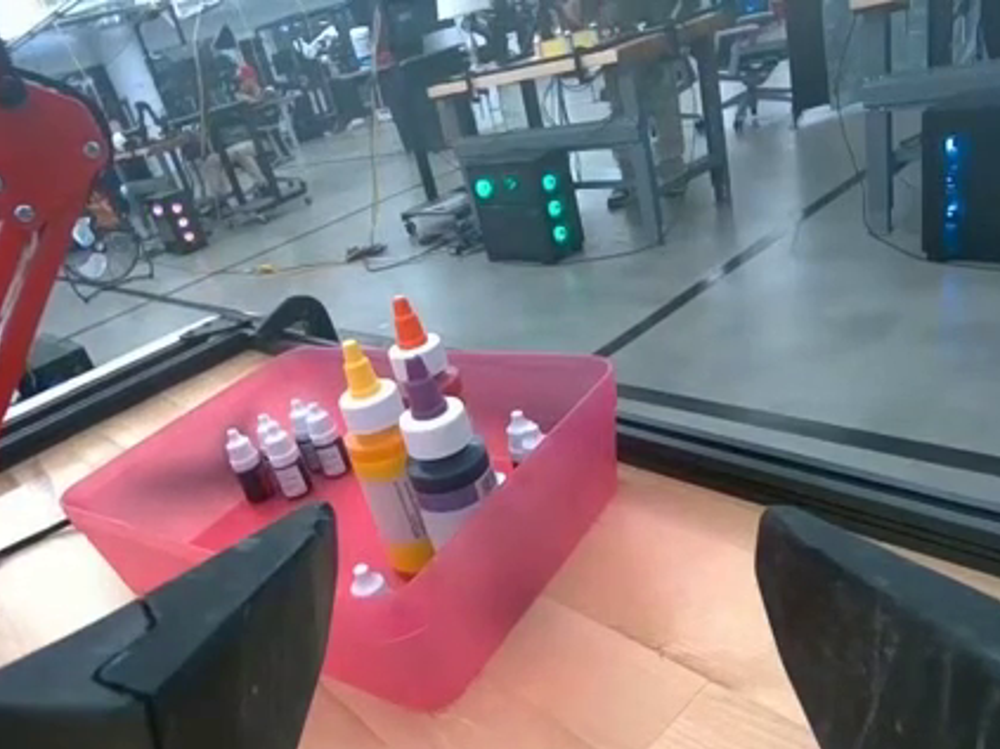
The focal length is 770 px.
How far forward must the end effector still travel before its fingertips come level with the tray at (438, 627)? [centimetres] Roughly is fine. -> Roughly 14 centimetres ahead of the tips.
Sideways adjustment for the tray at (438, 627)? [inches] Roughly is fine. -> 1 inch left, roughly.
